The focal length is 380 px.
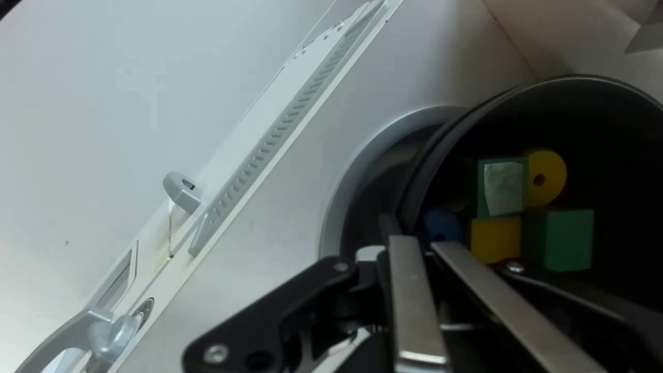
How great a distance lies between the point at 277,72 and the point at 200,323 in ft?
1.509

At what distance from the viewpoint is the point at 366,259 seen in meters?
0.139

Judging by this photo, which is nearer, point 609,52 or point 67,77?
point 609,52

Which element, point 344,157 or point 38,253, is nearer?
point 344,157

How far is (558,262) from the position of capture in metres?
0.190

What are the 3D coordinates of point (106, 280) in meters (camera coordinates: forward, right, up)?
(0.482, -0.287, -0.116)

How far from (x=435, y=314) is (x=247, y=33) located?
1.866 ft

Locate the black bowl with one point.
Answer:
(610, 118)

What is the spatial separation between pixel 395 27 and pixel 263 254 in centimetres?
14.2

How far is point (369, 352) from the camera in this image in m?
0.087

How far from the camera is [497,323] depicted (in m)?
0.089

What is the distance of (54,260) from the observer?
1.775 feet

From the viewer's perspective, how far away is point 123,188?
0.553 m

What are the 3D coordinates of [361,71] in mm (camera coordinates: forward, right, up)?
(205, 15, 63)

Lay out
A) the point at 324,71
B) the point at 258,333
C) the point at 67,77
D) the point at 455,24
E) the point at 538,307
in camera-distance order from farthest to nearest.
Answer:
the point at 67,77
the point at 324,71
the point at 455,24
the point at 538,307
the point at 258,333

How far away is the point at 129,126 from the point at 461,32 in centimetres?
48.4

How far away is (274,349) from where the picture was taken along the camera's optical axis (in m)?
0.084

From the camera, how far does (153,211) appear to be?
0.570m
